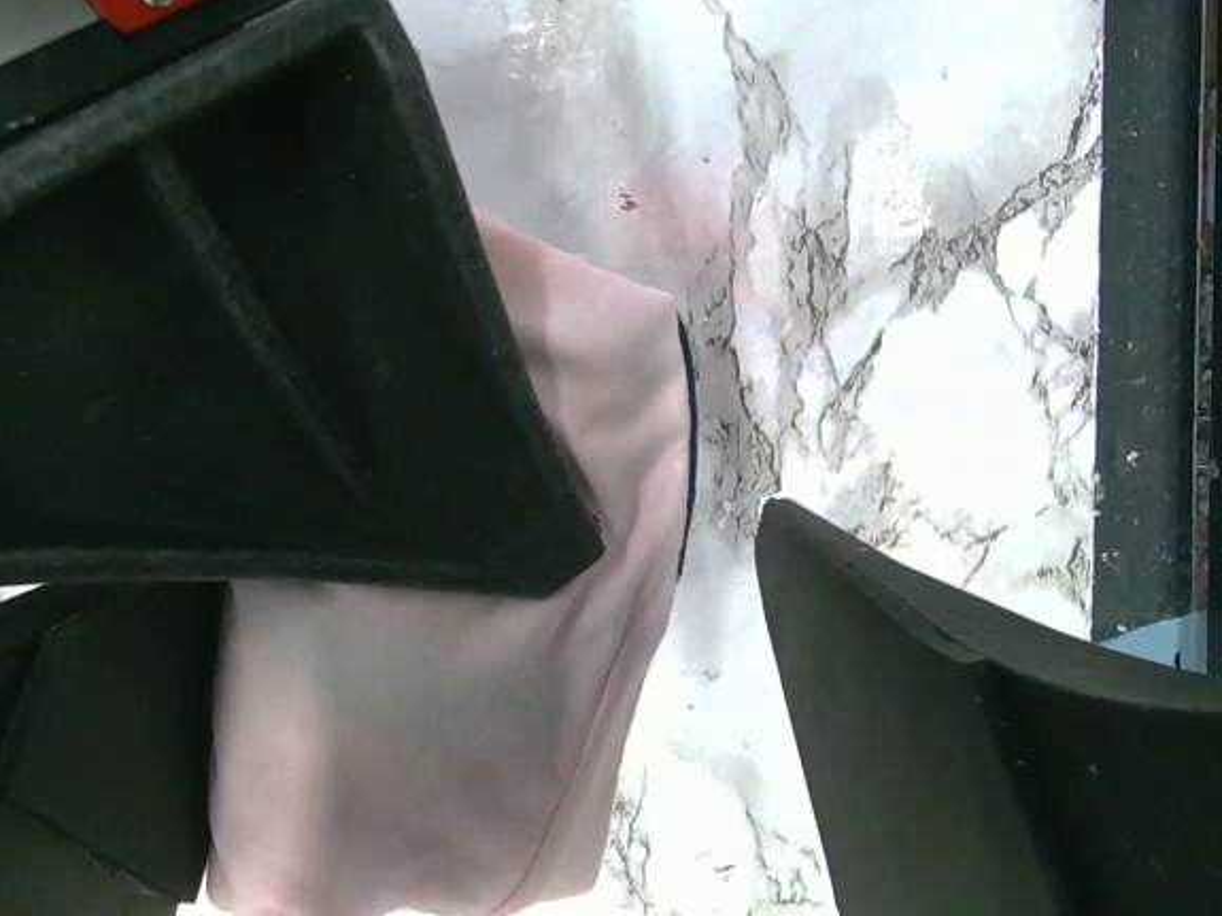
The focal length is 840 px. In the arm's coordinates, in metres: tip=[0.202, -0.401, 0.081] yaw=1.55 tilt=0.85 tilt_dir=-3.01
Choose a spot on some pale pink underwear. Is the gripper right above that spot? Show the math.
Pale pink underwear: at (500, 747)
Spot straight below the gripper: (511, 520)
Gap right in the picture ≈ 0.007 m
Gap up in the picture ≈ -0.025 m
Picture right, in the arm's axes = (cos(yaw), sin(yaw)) = (cos(1.55), sin(1.55)) = (0.021, 1.000)
Picture up, in the arm's axes = (-sin(yaw), cos(yaw)) = (-1.000, 0.021)
Move = gap right * picture right + gap up * picture up = 0.007 * (0.021, 1.000) + (-0.025) * (-1.000, 0.021) = (0.025, 0.006) m
Goal = tip + move = (0.202, -0.401) + (0.025, 0.006) = (0.227, -0.395) m
Distance to move = sqrt(0.025^2 + 0.006^2) = 0.026 m
Lined up (within 0.02 m)? 0.026 >= 0.02, so no
